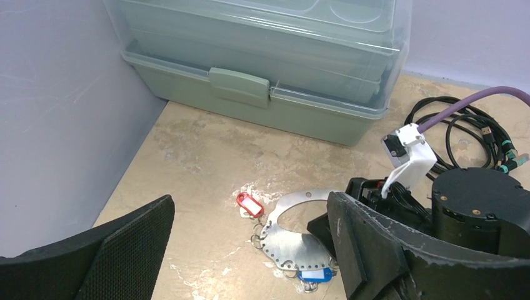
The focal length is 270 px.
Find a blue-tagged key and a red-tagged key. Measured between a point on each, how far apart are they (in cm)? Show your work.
Blue-tagged key: pixel (319, 276), depth ≈ 37.0 cm
Red-tagged key: pixel (247, 202), depth ≈ 42.3 cm
Offset across the image ≈ 13.8 cm
Depth offset = 42.3 - 37.0 = 5.3 cm
Straight-line distance = sqrt(offset across the image^2 + depth offset^2) = sqrt(13.8^2 + 5.3^2) = 14.8 cm
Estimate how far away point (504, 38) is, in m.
0.487
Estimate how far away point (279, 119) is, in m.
0.452
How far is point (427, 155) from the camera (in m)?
0.270
